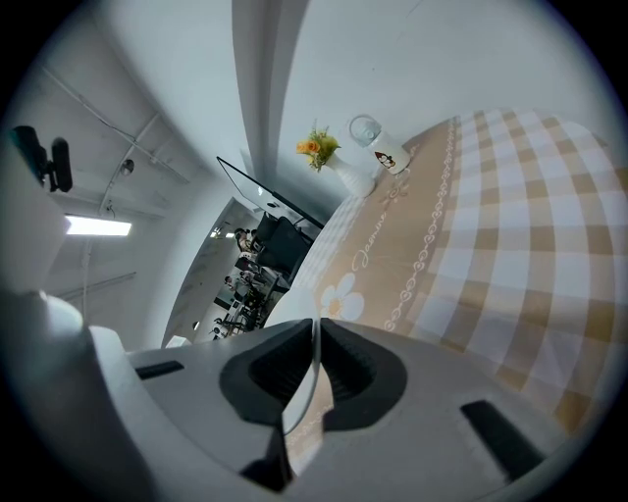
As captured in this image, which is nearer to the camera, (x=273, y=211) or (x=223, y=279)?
(x=273, y=211)

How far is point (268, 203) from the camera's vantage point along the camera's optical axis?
4.496 ft

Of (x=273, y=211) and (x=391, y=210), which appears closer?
(x=391, y=210)

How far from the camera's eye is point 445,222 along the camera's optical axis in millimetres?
191

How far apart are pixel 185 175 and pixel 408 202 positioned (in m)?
3.460

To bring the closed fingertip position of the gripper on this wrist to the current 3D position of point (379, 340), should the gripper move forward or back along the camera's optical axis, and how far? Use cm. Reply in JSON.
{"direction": "back", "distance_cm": 3.5}

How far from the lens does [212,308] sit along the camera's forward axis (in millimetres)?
3698

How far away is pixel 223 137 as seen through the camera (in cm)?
93.0

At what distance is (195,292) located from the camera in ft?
11.609

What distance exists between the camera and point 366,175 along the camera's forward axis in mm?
501

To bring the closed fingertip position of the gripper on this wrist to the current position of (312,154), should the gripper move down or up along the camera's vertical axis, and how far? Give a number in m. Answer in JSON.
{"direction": "up", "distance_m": 0.337}

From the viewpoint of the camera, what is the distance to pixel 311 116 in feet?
1.983

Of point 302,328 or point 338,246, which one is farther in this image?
point 338,246

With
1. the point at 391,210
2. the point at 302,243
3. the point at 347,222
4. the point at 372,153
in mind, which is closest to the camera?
the point at 391,210

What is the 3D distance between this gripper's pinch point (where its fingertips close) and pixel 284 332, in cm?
2.8

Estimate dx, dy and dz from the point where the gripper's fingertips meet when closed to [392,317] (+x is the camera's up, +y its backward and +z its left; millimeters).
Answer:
(-55, -89, -121)

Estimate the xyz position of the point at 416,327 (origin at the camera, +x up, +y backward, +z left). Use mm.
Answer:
(-105, -153, -129)

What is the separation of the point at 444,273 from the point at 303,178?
134.0 centimetres

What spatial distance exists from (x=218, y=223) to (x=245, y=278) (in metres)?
1.928

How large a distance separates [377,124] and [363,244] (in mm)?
365

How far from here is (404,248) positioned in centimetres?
24.9

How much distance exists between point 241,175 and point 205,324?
188.26 inches

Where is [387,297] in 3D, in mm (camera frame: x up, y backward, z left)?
(-87, -225, -119)

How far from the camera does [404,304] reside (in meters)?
0.190

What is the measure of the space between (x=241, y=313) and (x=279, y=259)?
9.866 feet

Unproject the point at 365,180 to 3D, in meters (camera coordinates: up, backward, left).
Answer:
(0.237, -0.501, -0.181)

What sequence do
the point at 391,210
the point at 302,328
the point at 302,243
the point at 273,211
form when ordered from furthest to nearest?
the point at 273,211 > the point at 302,243 > the point at 391,210 > the point at 302,328
